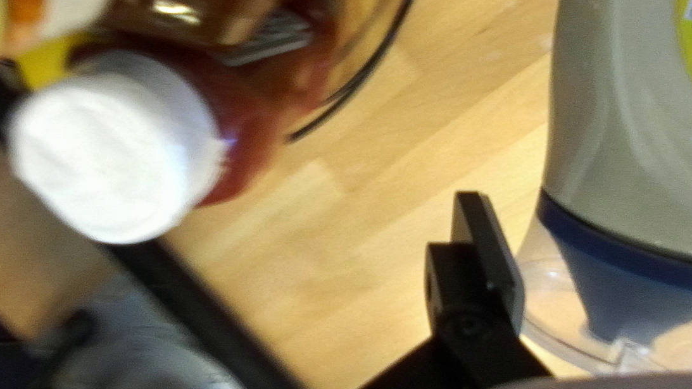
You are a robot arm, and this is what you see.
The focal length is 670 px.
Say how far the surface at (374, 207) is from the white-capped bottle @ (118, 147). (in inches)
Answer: 8.1 inches
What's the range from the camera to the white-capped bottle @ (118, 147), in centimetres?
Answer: 18.2 centimetres
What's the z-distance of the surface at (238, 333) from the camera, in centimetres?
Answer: 42.7 centimetres
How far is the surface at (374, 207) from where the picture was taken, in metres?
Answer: 0.372 metres
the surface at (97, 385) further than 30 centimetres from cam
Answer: yes
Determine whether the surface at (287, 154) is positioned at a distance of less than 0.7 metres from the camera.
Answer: yes
